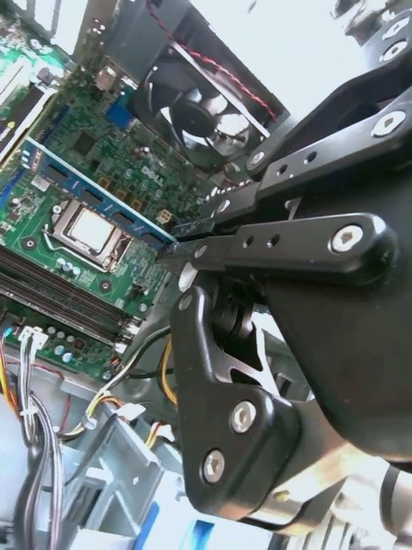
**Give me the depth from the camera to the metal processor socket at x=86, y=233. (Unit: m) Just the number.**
0.310

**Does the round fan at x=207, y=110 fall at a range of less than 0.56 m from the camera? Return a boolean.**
True

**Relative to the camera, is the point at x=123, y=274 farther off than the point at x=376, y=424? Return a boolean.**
True

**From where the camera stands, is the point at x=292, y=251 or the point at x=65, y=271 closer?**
point at x=292, y=251

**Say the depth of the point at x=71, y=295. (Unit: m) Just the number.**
0.303

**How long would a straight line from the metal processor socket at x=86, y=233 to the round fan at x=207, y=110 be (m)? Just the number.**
0.150

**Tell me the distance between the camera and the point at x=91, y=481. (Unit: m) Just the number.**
0.319

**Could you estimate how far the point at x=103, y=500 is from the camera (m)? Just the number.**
0.232

